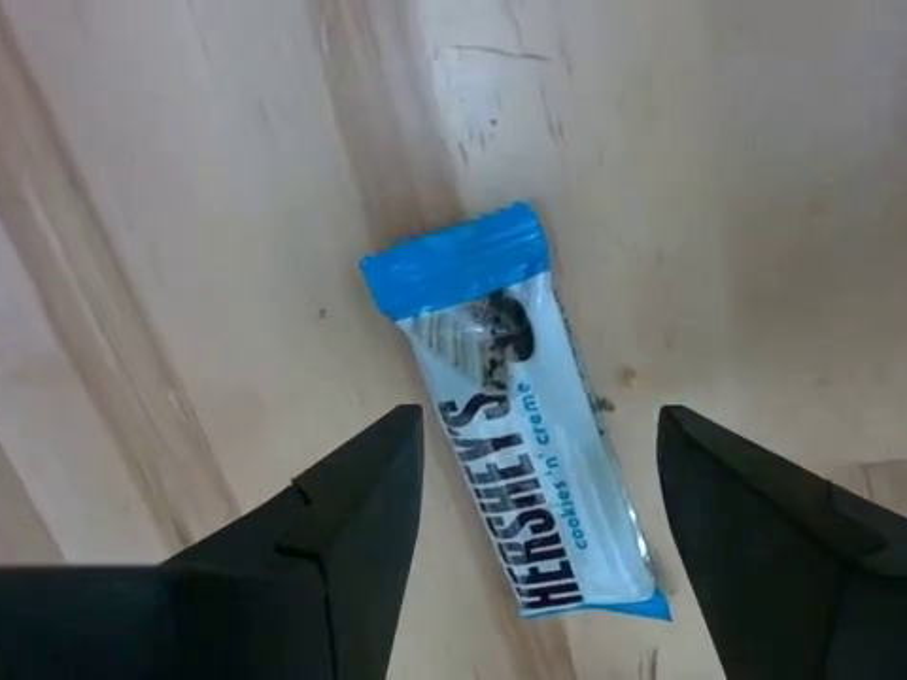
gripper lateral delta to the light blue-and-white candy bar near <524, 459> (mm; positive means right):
-5
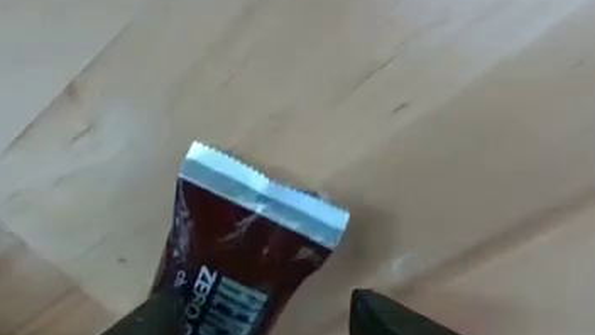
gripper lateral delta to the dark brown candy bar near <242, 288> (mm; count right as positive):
-6
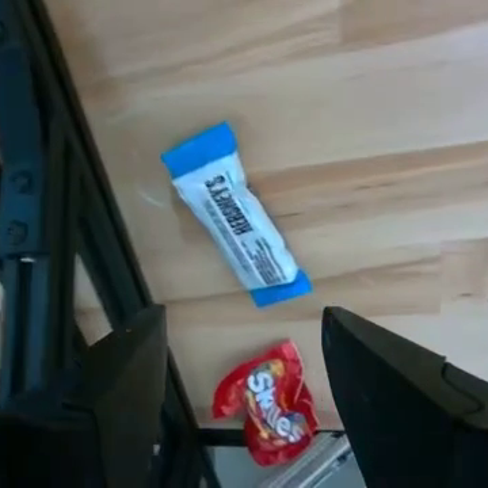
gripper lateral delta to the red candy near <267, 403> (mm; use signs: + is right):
26
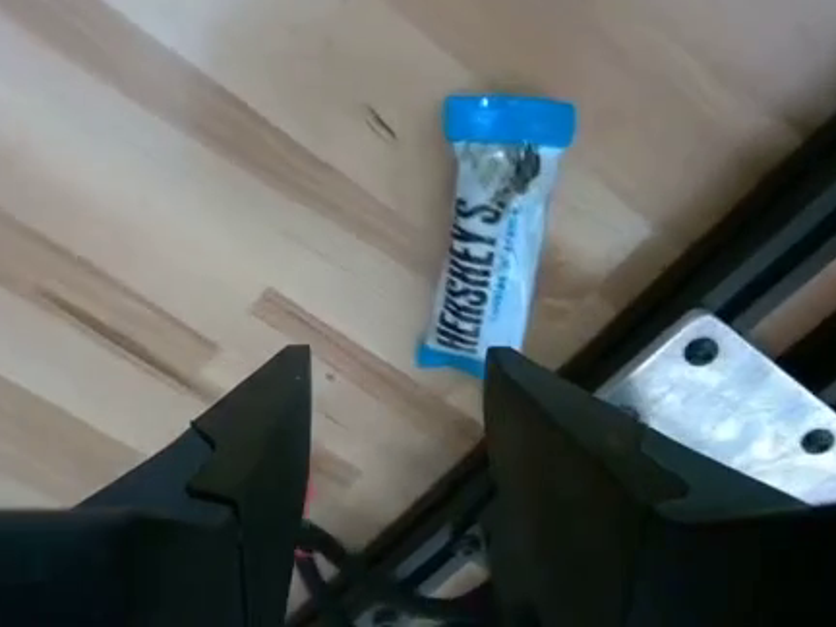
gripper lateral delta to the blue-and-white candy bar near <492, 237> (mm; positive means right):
28
